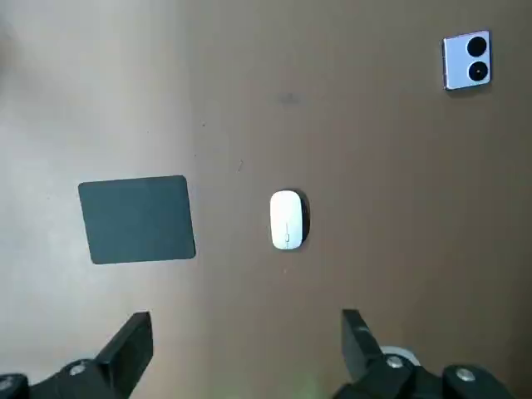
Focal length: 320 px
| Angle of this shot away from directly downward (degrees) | 11 |
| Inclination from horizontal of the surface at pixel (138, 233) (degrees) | 0 |
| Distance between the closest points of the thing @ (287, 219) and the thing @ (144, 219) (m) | 0.150 |
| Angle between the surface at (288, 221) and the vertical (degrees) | 86 |
